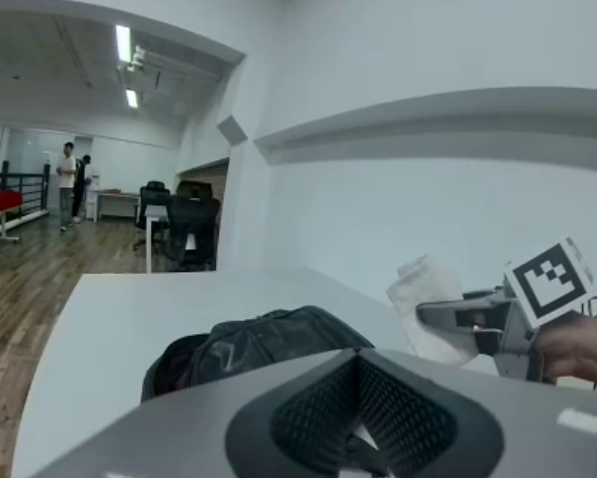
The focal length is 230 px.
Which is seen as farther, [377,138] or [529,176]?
[377,138]

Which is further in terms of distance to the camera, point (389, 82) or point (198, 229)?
point (198, 229)

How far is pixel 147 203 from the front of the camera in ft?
11.47

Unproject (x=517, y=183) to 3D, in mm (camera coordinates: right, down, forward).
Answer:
(621, -170, 459)

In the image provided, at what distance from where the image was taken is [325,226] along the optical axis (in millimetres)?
1151

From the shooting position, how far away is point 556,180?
14.29 inches

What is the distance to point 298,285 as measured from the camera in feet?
3.13

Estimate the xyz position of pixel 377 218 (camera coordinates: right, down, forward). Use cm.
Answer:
(31.8, -8.6, 89.1)

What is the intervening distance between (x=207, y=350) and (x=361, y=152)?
0.94 meters

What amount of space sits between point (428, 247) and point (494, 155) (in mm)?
381

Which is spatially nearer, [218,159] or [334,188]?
[334,188]

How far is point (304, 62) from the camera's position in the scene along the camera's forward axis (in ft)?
3.72

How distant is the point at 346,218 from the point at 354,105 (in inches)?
19.28

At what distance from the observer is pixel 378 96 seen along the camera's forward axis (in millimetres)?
700

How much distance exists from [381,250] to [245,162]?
1190 millimetres

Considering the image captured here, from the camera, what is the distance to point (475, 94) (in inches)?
17.69

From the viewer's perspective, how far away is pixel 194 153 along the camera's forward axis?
391.8 cm
